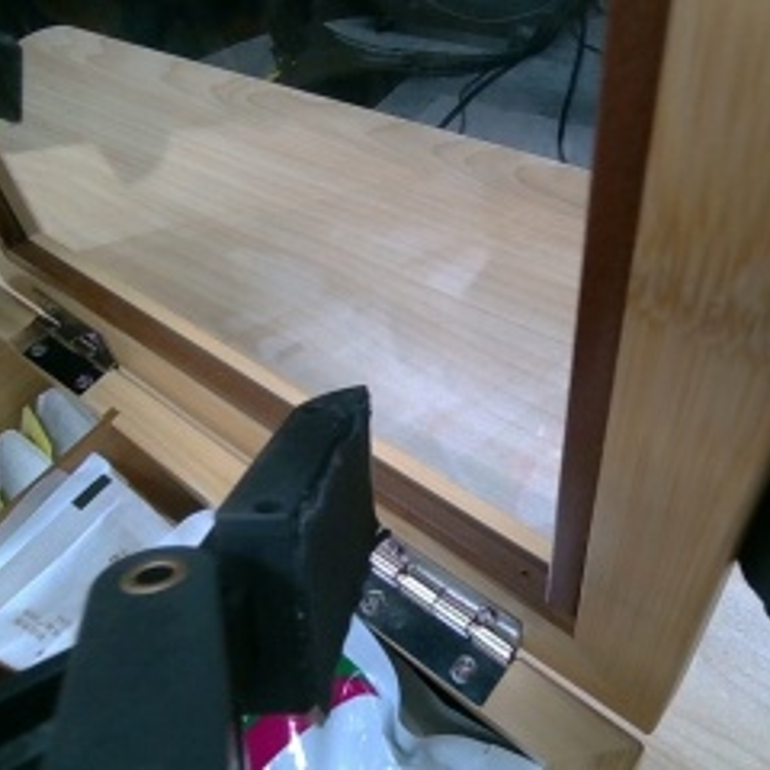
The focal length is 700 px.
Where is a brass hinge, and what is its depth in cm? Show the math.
Position in the image: (450, 630)
Endpoints: (412, 653), (458, 584)
Size in pixels = sqrt((458 - 412)^2 + (653 - 584)^2) = 83 px
Physical size: about 1.6 cm
Depth = focal length * physical size / size in pixels = 700 * 1.6 / 83 = 13.5 cm
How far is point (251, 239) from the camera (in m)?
0.329
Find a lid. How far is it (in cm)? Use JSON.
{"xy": [611, 277], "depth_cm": 6.4}
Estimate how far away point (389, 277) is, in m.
0.301
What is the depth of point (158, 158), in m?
0.381
